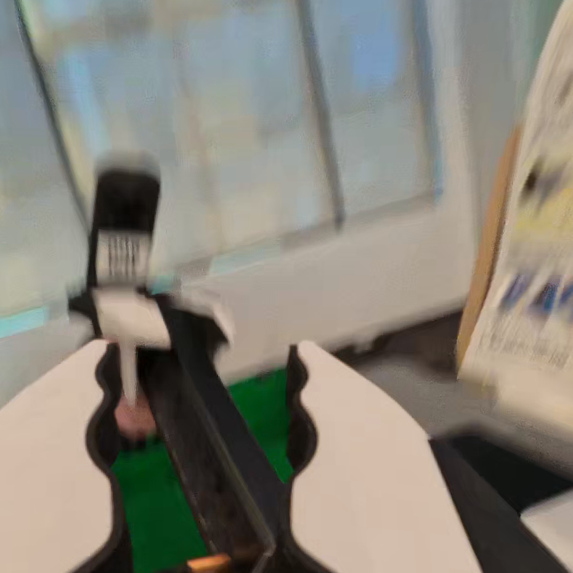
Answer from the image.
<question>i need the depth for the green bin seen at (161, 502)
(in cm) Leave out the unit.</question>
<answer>41.4</answer>
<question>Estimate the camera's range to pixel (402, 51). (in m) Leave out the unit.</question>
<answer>3.468</answer>
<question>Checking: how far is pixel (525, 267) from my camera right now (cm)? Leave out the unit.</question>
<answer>42.7</answer>
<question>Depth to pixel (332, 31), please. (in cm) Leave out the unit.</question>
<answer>328.5</answer>
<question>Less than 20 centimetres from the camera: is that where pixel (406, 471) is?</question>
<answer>yep</answer>
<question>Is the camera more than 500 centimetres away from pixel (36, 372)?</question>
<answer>nope</answer>
